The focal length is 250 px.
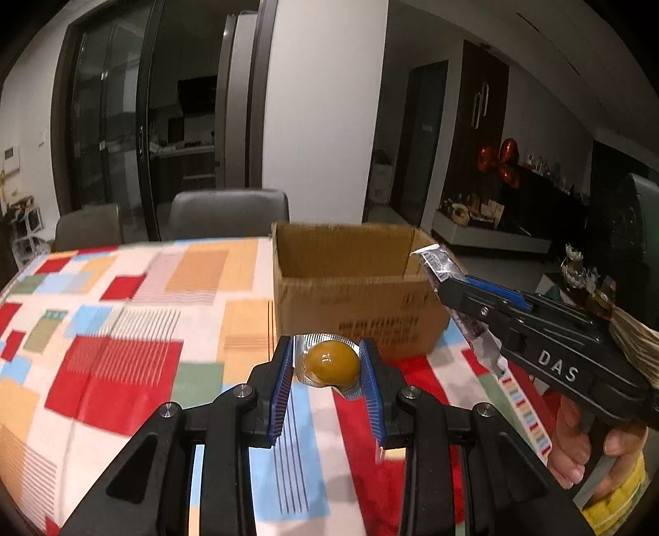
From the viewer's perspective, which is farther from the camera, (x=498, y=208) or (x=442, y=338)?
(x=498, y=208)

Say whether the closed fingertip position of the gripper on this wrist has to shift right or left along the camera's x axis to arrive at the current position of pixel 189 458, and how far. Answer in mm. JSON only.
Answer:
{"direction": "left", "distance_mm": 42}

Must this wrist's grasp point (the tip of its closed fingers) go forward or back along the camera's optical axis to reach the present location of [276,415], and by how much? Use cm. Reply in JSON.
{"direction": "back", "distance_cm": 5.5}

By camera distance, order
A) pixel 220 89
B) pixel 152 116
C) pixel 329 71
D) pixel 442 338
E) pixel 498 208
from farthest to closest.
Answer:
pixel 152 116, pixel 498 208, pixel 220 89, pixel 329 71, pixel 442 338

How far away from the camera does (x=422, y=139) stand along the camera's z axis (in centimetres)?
261.6

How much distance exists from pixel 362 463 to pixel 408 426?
22.7 centimetres

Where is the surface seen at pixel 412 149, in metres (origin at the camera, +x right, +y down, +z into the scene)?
(1.149, -1.745, 2.908)

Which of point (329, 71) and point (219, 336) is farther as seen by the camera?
point (329, 71)

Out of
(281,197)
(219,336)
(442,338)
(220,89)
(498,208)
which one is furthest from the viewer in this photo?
(498,208)

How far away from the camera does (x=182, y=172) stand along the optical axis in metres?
2.750

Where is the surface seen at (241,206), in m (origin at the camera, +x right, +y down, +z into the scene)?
(-0.246, -0.213, 0.681)

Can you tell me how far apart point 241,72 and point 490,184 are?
8.263ft

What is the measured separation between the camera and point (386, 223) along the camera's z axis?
2.951 m

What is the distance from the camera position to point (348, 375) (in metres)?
0.107

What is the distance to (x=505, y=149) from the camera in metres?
1.962

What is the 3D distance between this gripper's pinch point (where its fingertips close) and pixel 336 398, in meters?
0.206

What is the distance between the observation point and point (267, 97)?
1019 millimetres

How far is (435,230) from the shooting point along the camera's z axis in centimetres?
242.2

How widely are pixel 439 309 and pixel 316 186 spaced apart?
121.6cm

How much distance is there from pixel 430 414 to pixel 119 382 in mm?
397

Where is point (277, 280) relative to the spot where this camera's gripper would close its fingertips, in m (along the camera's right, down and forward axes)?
(-0.046, -0.034, 0.108)

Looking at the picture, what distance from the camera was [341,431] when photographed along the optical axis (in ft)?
0.856

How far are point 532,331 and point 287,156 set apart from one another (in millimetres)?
1372

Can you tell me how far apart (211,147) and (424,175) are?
2.651 meters

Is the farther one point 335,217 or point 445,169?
point 445,169

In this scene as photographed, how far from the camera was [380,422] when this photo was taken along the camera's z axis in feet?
0.230

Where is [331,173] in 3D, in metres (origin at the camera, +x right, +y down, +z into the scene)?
(0.029, -0.594, 1.327)
